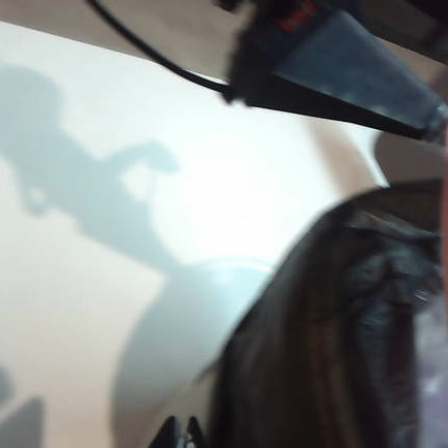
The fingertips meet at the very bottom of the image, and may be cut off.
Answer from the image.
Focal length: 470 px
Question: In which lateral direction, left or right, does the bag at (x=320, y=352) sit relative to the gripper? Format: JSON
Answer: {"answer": "right"}

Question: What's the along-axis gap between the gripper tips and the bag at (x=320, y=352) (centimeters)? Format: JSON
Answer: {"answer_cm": 5.6}

